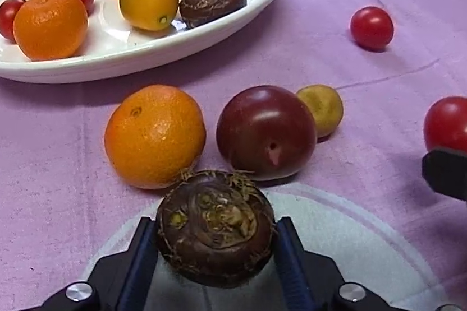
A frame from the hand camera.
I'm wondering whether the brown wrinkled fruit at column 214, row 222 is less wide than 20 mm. no
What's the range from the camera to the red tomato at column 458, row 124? 102 mm, roughly.
